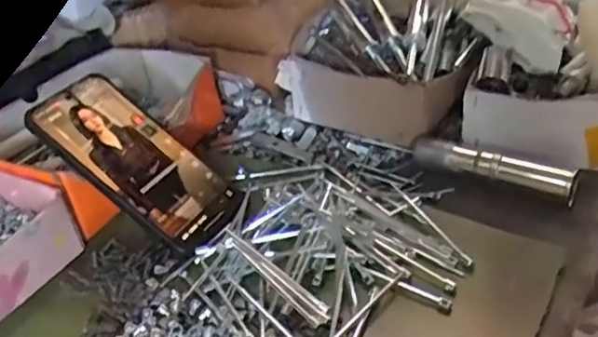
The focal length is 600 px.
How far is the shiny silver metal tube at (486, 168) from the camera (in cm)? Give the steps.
Edges: (412, 151), (576, 188)
Real size parallel to the image plane ≈ 13.0 cm
Size in the image = √((576 - 412)² + (188 - 151)²) = 168 px
Depth = focal length · real size / size in the image = 600 · 13.0 / 168 = 46.4 cm
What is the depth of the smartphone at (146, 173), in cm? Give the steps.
Edges: (53, 94), (217, 233)
Real size parallel to the image plane ≈ 16.2 cm
Size in the image = √((217 - 53)² + (233 - 94)²) = 215 px
Depth = focal length · real size / size in the image = 600 · 16.2 / 215 = 45.2 cm
